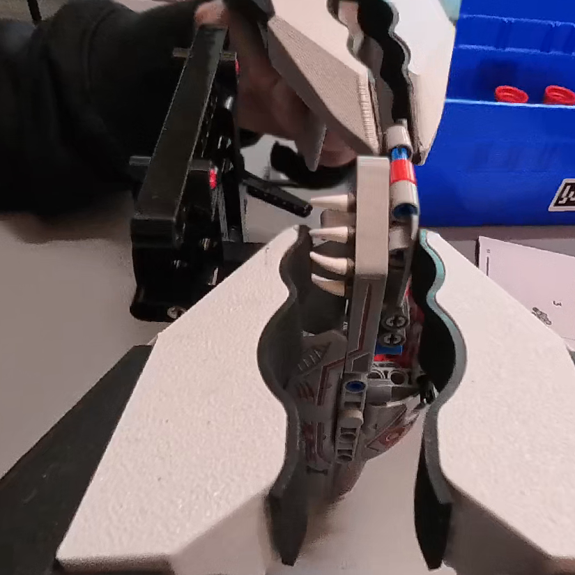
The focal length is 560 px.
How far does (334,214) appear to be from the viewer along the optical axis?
0.137m

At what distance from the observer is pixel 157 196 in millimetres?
121

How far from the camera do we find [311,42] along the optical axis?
0.566ft

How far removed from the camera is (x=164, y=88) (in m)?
0.320

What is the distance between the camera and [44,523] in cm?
7.1

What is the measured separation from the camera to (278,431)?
79 millimetres

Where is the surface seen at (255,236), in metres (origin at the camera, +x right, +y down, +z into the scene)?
(-0.017, -0.033, 0.377)

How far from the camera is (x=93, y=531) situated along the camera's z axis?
2.73 inches

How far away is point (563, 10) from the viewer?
47.4cm

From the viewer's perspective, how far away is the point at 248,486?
72 millimetres
